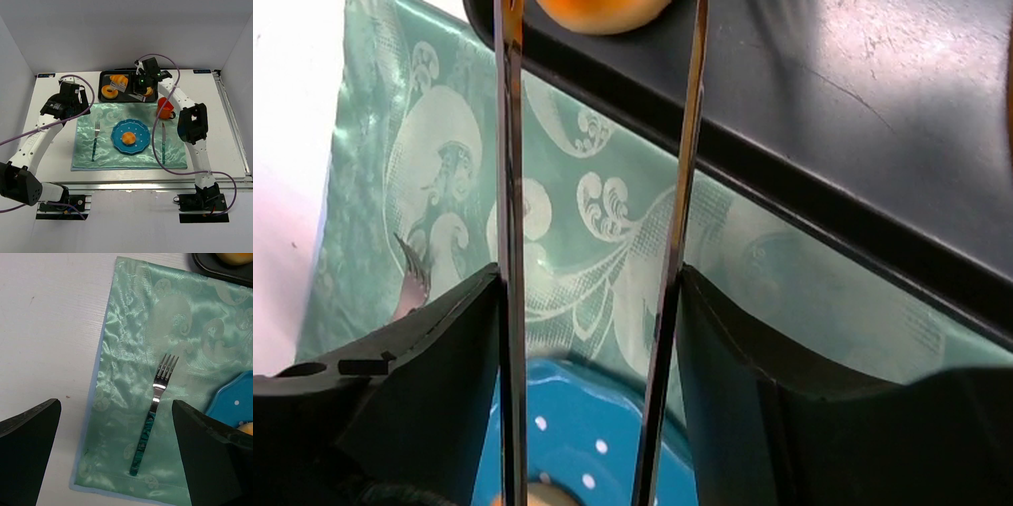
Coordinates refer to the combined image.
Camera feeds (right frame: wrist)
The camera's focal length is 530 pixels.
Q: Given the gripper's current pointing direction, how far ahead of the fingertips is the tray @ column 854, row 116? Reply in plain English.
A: The tray @ column 854, row 116 lies ahead of the gripper tips, along the gripper axis, by 7.6 cm.
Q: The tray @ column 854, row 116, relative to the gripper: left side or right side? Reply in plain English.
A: Aligning the TCP with the tray @ column 854, row 116 requires a shift to the right.
